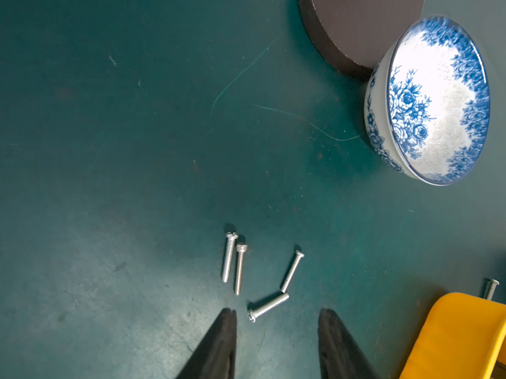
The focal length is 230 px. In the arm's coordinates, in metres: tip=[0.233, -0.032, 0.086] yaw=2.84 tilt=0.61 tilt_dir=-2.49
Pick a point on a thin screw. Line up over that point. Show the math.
Thin screw: pixel (253, 312)
Going straight down, the gripper lands at: (240, 271)
Offset right in the picture ≈ 0.009 m
Offset up in the picture ≈ -0.029 m
Picture right, in the arm's axes = (cos(yaw), sin(yaw)) = (cos(2.84), sin(2.84)) = (-0.955, 0.297)
Picture up, in the arm's axes = (-sin(yaw), cos(yaw)) = (-0.297, -0.955)
Move = offset right × picture right + offset up × picture up = 0.009 × (-0.955, 0.297) + (-0.029) × (-0.297, -0.955) = (0.000, 0.030) m
New position = tip + move = (0.233, -0.032) + (0.000, 0.030) = (0.233, -0.002) m
Length of the move = √(0.000² + 0.030²) = 0.030 m
Lined up already (within 0.02 m)? 0.030 ≥ 0.02, so no
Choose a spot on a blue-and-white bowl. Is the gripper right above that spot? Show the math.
Blue-and-white bowl: pixel (426, 95)
Going straight down, the gripper lands at: (240, 271)
Offset right in the picture ≈ 0.171 m
Offset up in the picture ≈ 0.139 m
Picture right, in the arm's axes = (cos(yaw), sin(yaw)) = (cos(2.84), sin(2.84)) = (-0.955, 0.297)
Picture up, in the arm's axes = (-sin(yaw), cos(yaw)) = (-0.297, -0.955)
Move = offset right × picture right + offset up × picture up = 0.171 × (-0.955, 0.297) + 0.139 × (-0.297, -0.955) = (-0.205, -0.082) m
New position = tip + move = (0.233, -0.032) + (-0.205, -0.082) = (0.028, -0.114) m
Length of the move = √((-0.205)² + (-0.082)²) = 0.221 m
Lined up (within 0.02 m)? 0.221 ≥ 0.02, so no
